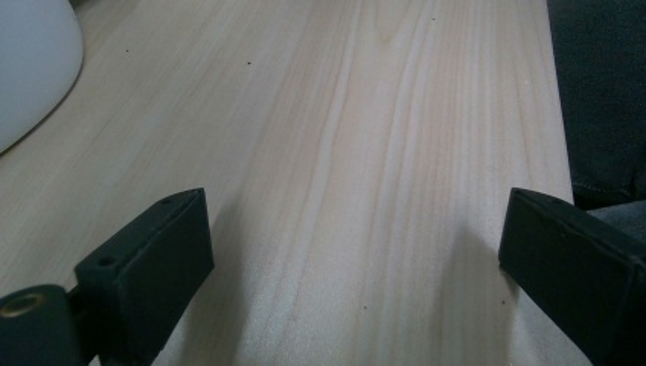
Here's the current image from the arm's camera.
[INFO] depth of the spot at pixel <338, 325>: 9.1 cm
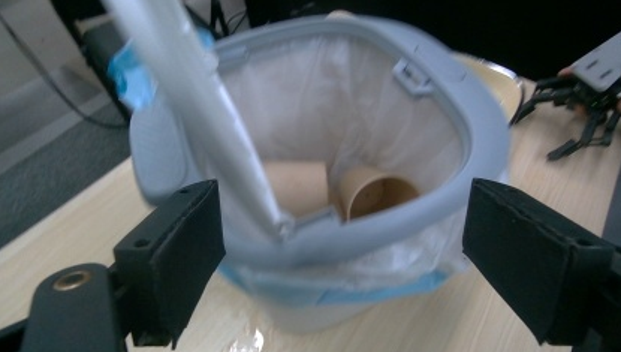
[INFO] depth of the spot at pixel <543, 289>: 6.9 cm
